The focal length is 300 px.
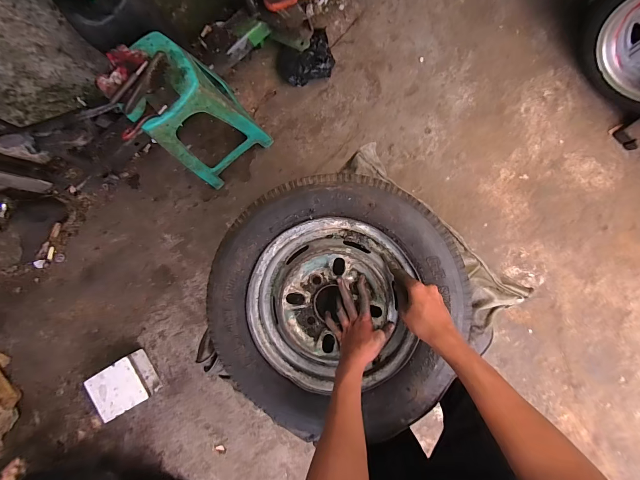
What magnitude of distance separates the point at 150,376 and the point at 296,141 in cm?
116.8

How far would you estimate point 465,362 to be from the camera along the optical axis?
0.400m

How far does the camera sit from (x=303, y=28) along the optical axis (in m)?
1.148

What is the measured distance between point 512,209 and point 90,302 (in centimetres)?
186.4

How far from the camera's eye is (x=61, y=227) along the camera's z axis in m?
1.332

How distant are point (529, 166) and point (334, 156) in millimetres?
738

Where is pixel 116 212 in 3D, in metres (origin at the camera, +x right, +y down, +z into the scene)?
(-0.903, -0.121, 1.327)

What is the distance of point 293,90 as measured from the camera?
1.253 meters

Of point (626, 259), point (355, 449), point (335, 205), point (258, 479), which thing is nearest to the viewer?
point (355, 449)

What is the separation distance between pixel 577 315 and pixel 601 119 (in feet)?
2.366

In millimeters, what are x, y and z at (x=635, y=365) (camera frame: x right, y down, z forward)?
(1146, 455, 1091)

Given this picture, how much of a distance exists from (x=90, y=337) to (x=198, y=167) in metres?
0.998

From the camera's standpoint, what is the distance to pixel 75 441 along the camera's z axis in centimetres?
129.8

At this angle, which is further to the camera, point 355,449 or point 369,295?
point 369,295

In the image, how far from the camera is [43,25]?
93.8 centimetres

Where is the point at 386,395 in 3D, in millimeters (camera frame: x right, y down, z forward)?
(121, 284, 549)

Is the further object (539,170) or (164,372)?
(164,372)

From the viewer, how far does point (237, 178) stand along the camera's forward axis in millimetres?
1291

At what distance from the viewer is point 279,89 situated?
4.164ft

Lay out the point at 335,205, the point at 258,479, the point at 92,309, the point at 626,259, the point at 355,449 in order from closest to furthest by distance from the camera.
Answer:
the point at 355,449 < the point at 335,205 < the point at 626,259 < the point at 258,479 < the point at 92,309

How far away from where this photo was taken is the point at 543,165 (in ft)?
3.672

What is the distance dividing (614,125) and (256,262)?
4.486 ft
